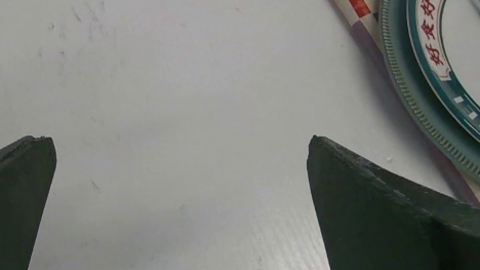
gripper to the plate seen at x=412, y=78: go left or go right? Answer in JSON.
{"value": "right"}
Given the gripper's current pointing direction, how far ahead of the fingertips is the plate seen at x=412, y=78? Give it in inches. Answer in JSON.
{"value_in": 3.6}
